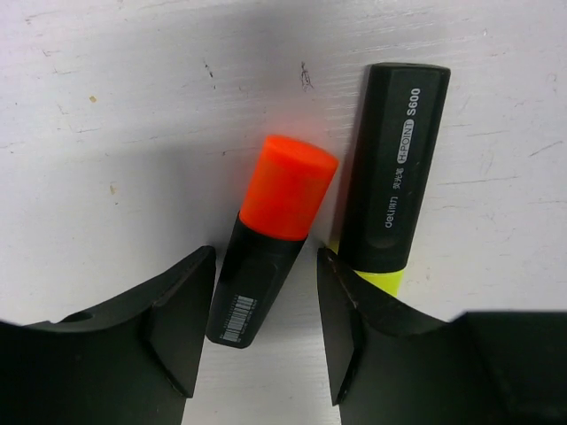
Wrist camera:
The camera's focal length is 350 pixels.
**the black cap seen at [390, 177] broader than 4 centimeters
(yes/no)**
No

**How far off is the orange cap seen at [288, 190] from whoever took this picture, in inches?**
About 4.5 inches from the camera.

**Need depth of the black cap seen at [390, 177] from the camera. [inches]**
Its depth is about 4.5 inches.

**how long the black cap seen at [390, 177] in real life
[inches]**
That's around 2.9 inches.

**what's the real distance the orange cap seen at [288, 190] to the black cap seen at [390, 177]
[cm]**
Around 3.4 centimeters.

